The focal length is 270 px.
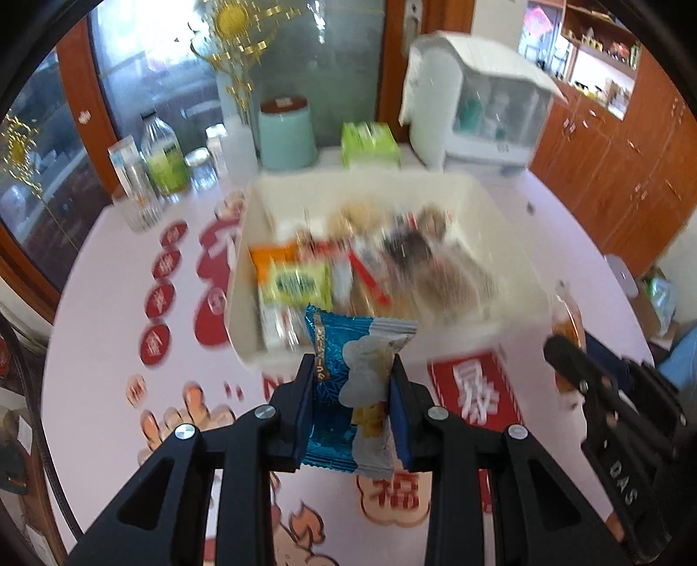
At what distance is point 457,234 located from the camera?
1.269ft

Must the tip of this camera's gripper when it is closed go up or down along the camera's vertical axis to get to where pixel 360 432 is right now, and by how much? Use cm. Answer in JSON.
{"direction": "down", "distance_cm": 2.1}

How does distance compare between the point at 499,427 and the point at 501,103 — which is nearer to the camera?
the point at 499,427

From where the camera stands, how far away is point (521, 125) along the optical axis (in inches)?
14.26

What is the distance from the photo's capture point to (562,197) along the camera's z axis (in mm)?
1407

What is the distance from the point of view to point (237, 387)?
258mm

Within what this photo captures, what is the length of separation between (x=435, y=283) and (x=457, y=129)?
0.296m

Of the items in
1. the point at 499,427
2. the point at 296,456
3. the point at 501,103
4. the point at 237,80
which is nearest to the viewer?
the point at 296,456

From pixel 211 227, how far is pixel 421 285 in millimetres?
337

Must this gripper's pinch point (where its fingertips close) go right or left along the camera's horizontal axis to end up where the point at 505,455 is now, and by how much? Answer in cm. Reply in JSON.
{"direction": "right", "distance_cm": 4.6}

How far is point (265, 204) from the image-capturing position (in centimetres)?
34.4

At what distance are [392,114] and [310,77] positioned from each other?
0.201m

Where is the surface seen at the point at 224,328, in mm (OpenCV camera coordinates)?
(-146, 40, 296)

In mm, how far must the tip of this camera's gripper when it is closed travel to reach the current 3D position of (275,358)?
84

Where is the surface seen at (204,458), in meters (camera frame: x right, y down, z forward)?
(-0.043, 0.049, 0.061)

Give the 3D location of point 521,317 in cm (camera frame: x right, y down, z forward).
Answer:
(20.5, 2.6, 26.5)

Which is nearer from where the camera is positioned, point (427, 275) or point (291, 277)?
point (291, 277)

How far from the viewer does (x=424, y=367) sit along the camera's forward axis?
0.278 meters

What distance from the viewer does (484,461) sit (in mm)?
62

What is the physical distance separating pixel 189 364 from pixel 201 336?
0.126ft

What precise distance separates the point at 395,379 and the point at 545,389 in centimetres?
29.7

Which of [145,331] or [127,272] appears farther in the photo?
[127,272]

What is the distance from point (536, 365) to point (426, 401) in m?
0.294

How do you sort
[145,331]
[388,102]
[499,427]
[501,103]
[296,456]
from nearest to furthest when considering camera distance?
[296,456], [499,427], [145,331], [501,103], [388,102]

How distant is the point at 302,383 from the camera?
3.71 inches

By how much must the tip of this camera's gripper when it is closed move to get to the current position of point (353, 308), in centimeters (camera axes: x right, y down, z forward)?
(0.7, -2.1, 14.3)

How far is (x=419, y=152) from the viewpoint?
48.4 cm
